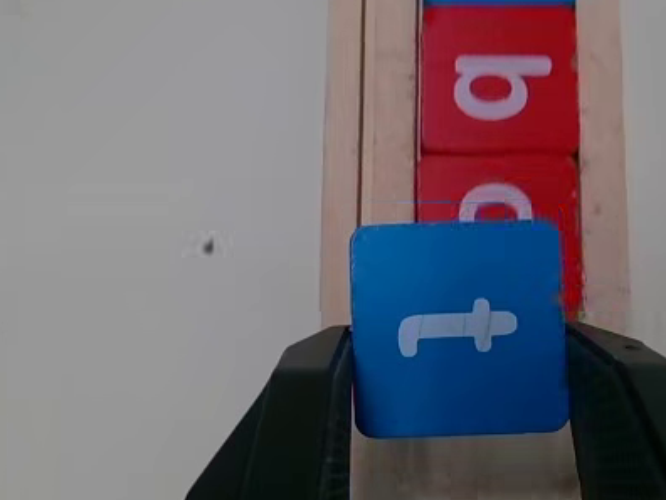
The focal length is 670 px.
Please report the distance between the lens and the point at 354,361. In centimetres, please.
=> 9.5 centimetres.
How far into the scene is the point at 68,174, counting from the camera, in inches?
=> 6.0 inches.
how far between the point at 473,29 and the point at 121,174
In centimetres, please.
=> 8.0 centimetres.
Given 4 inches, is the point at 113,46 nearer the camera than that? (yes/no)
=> No.
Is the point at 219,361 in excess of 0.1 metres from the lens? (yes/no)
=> Yes.
